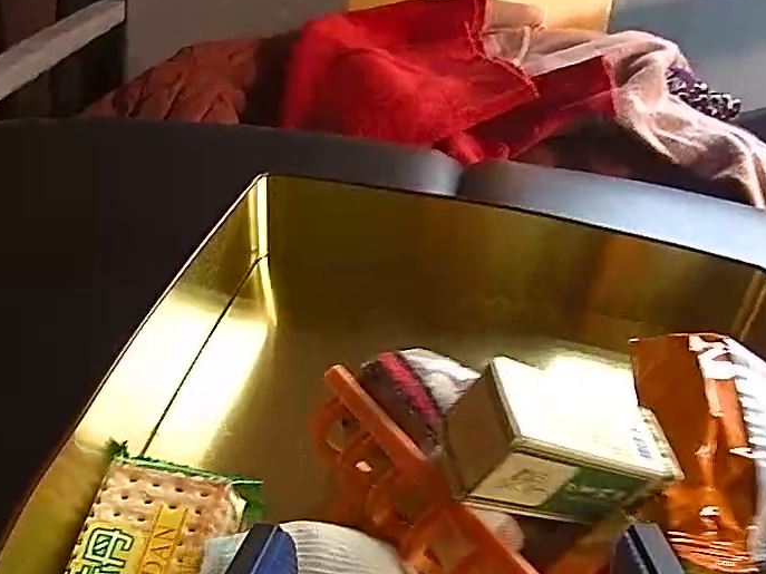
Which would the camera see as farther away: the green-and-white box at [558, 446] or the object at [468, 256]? object at [468, 256]
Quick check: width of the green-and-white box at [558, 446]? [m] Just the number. 0.039
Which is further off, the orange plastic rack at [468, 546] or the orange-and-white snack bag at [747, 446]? orange-and-white snack bag
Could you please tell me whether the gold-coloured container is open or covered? It is open at the top, so the items inside can be seen.
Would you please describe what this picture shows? It shows an open, shiny gold-lined container with a dark rim holding a packet of crackers, an orange plastic object, a green-and-white box and a shiny orange packet, with red and pale fabrics in the background.
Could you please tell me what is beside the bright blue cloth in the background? The bright cloth in the background is actually red rather than blue, and a pale pinkish cloth lies beside it.
